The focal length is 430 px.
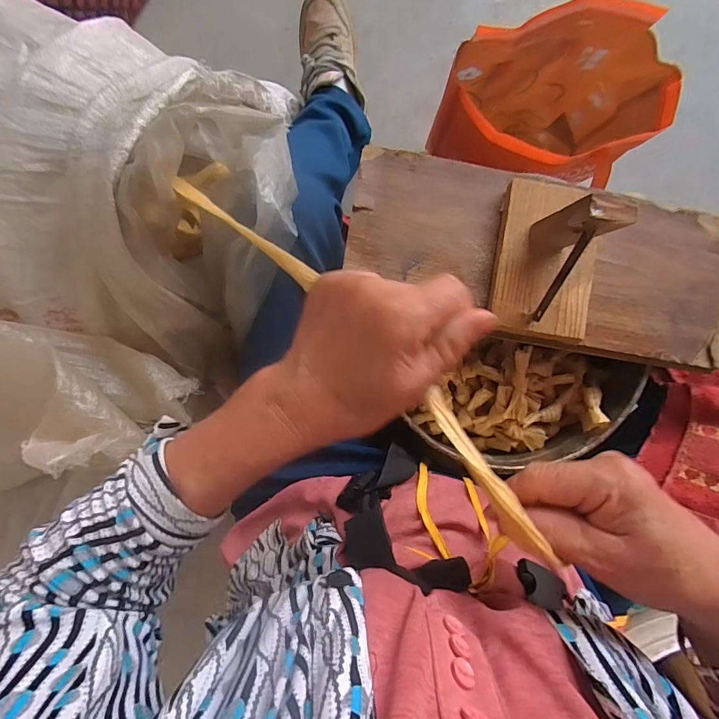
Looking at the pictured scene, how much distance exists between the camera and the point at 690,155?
0.80 m

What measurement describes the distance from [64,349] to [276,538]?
29.8 centimetres

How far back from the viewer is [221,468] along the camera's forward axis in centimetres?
22.5

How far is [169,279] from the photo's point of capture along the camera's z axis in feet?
1.43

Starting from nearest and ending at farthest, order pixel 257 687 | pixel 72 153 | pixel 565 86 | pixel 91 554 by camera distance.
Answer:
pixel 257 687, pixel 91 554, pixel 72 153, pixel 565 86

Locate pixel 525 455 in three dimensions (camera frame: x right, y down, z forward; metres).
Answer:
(0.183, 0.105, 0.472)

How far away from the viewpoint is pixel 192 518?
234mm

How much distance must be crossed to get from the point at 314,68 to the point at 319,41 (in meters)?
0.04

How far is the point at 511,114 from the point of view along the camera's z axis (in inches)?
28.40

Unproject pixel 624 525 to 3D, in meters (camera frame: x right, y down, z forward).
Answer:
(0.136, 0.085, 0.221)

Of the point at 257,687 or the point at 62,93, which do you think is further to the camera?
the point at 62,93

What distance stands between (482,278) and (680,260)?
21.0cm

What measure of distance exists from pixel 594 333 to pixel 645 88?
1.249 feet

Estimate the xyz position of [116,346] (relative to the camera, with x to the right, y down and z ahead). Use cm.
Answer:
(-25.8, -1.5, 46.4)

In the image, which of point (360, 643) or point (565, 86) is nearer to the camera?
point (360, 643)

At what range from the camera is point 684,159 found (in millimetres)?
802

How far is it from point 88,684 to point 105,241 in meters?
0.36

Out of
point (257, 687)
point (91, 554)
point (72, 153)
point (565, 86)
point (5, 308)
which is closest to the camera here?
point (257, 687)

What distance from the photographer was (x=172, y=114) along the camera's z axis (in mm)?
345

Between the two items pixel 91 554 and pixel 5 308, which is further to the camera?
pixel 5 308

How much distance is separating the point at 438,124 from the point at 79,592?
0.65 metres

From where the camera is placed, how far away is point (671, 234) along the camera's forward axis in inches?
17.03

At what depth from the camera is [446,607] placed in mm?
253
